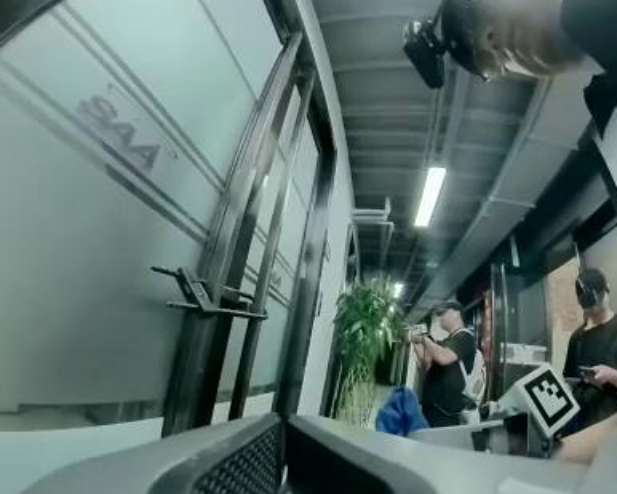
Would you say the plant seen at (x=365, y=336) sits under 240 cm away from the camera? Yes.
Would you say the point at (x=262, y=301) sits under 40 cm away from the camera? No.
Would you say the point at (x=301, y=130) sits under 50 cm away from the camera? No.
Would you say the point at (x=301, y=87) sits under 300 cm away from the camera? Yes.
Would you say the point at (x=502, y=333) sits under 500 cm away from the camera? Yes.
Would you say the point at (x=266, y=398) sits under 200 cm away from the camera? Yes.
